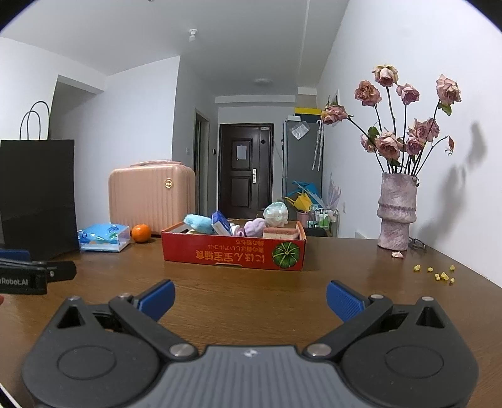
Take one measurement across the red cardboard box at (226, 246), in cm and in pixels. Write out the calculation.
True span ≈ 32.3 cm
Edge pixels: (162, 246), (305, 246)
Apparent span = 305 - 162 = 143 px
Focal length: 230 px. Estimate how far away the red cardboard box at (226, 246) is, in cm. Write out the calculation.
Depth = focal length * true span / apparent span = 230 * 32.3 / 143 = 52.0 cm
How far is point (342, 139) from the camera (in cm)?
201.6
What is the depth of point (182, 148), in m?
3.157
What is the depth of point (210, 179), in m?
4.466
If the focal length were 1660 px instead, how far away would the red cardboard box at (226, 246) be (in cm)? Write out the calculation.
Depth = focal length * true span / apparent span = 1660 * 32.3 / 143 = 375.0 cm
